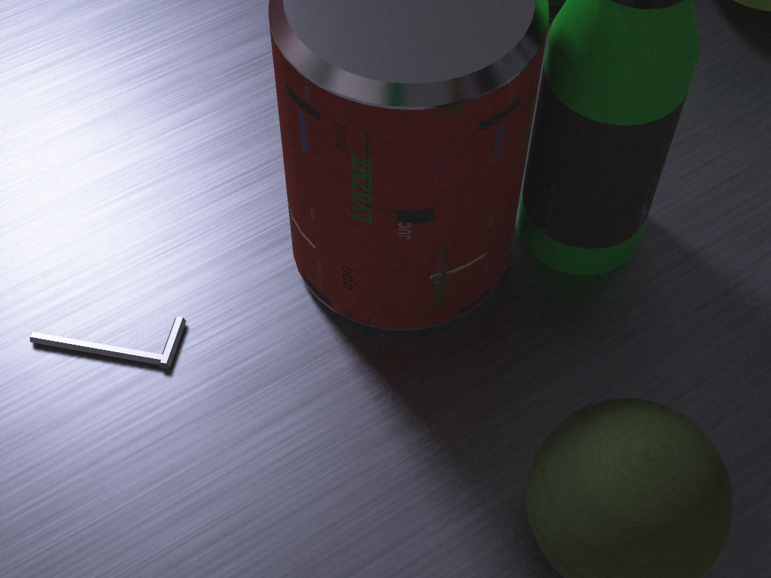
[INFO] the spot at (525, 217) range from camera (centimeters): 37.1
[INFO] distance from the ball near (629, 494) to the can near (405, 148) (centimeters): 10.3
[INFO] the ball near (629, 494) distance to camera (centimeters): 27.2
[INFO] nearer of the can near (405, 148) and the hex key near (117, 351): can
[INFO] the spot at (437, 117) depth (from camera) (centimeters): 27.5
